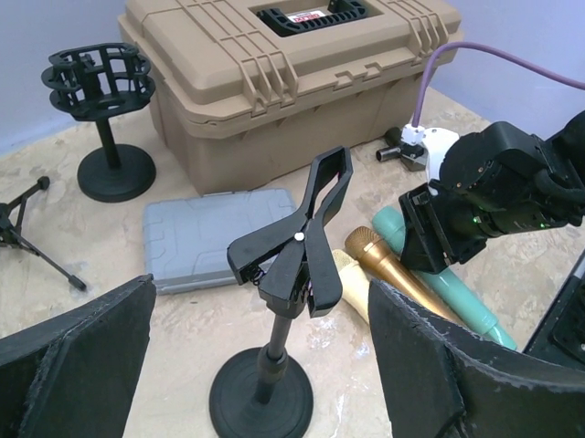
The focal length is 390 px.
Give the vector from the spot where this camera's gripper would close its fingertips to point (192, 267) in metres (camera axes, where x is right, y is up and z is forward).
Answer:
(-0.104, -0.031, 0.302)

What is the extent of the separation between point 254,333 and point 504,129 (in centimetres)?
33.1

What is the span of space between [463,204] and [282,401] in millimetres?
278

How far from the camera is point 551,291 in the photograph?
0.553 metres

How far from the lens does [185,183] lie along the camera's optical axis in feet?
1.922

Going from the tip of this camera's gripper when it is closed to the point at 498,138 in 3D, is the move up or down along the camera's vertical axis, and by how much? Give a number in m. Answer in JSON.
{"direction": "up", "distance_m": 0.091}

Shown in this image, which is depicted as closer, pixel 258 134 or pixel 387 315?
pixel 387 315

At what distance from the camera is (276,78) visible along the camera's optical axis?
1.401ft

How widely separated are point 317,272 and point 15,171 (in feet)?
1.916

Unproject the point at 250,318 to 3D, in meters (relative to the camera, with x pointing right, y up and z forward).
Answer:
(-0.050, -0.120, 0.470)

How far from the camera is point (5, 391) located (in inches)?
2.53

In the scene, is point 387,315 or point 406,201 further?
point 406,201

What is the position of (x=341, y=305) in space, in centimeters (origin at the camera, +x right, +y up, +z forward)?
(6.1, -10.9, 49.8)

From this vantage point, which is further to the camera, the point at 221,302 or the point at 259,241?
the point at 221,302

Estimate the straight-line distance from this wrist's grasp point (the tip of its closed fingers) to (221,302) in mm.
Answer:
347

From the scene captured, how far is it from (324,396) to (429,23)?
49.5 centimetres

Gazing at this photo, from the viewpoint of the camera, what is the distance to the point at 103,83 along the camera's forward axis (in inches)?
17.27

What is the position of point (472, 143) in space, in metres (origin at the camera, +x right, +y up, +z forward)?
(0.154, 0.065, 0.341)

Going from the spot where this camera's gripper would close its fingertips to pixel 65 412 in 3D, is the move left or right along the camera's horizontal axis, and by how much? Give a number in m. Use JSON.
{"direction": "left", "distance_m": 0.038}

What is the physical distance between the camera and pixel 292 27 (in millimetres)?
474

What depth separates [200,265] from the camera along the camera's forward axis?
0.452 m

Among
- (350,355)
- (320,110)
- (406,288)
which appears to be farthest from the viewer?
(320,110)

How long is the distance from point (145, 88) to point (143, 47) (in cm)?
7.8

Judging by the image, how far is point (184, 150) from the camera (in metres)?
0.541

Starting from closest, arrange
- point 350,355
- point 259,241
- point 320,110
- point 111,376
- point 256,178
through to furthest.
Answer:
point 111,376 → point 259,241 → point 350,355 → point 320,110 → point 256,178

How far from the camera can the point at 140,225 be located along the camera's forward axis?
53.0 cm

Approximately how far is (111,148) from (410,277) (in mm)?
433
